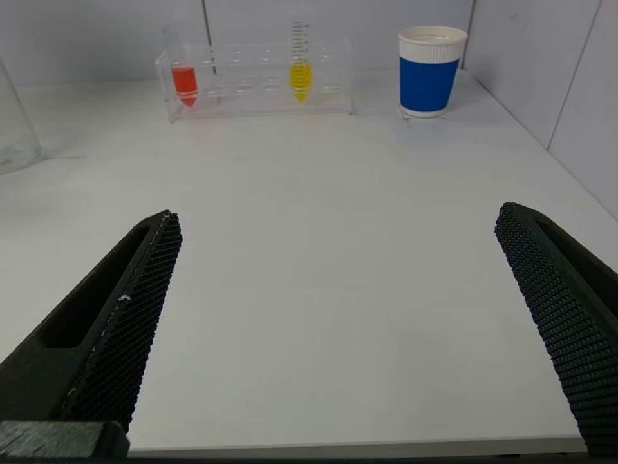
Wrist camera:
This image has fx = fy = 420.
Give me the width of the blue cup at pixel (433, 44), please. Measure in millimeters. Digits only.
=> 63
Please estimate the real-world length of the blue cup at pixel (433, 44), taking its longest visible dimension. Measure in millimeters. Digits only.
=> 108
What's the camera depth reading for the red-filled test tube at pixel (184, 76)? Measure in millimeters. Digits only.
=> 516
